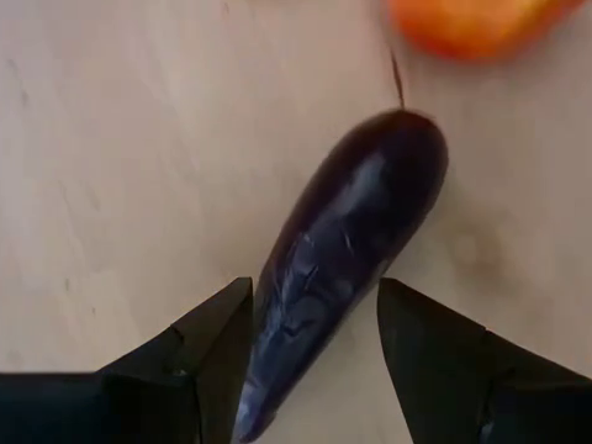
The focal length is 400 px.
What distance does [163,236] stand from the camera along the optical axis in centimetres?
17.9

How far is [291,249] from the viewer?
0.140m

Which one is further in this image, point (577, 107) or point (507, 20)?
point (577, 107)

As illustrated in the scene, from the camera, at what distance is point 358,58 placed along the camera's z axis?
0.176 m

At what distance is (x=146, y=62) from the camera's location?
177 mm

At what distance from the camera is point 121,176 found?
0.178 metres

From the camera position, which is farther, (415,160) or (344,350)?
(344,350)

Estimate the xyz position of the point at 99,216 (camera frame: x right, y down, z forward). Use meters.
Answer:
(-0.090, -0.003, 0.179)

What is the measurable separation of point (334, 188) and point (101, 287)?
11.8 cm

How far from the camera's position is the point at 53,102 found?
0.582 feet

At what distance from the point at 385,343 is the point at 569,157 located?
136 millimetres

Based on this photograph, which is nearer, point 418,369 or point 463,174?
point 418,369

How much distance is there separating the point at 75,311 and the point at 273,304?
0.102 meters

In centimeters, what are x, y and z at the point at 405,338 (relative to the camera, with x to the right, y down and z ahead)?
(2.3, 2.5, 8.5)

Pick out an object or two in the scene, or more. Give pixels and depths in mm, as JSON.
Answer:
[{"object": "eggplant", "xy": [347, 252], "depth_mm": 137}]

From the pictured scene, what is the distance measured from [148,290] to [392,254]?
110 millimetres

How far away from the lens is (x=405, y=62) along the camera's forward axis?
0.176 m

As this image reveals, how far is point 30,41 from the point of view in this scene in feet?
0.581
